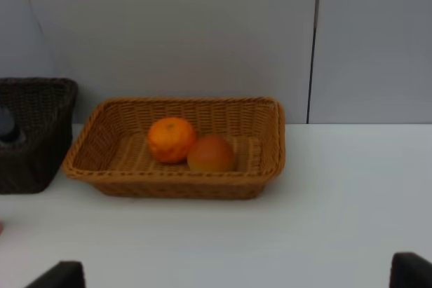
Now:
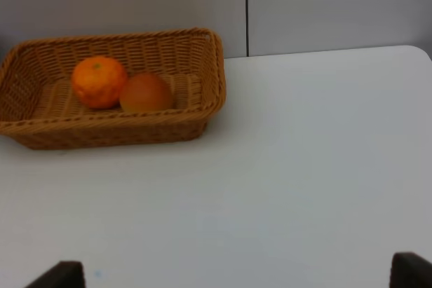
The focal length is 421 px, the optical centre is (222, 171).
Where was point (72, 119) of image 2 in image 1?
[145, 173]
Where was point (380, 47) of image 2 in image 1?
out of view
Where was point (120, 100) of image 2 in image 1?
[187, 158]
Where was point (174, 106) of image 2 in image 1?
[236, 166]
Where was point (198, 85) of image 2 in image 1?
[259, 148]
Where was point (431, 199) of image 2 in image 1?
out of view
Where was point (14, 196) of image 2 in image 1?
[86, 237]
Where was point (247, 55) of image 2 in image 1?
[307, 122]
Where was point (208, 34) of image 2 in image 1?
[272, 103]
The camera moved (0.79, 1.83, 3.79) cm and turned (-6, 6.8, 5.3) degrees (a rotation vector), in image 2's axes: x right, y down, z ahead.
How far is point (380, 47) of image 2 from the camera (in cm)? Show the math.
Match in image 1: out of view, so can't triangulate
Estimated depth ≈ 67.1 cm
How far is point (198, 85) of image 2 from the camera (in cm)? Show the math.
Match in image 1: (259, 148)
Lens distortion: small
Without the rotation = (259, 148) rotated by (6, -6.8, -5.3) degrees = (205, 102)
Disparity in y = 102 − 85 = 17 px
Pixels from centre = 102 − 171 = -69 px
Depth = (focal length × move down − pixels from centre × move ahead) / disparity = (421 × 1.83 − (-69) × 3.79) / 17 = (770.43 − (-261.51)) / 17 = 1031.94 / 17 = 60.7 cm
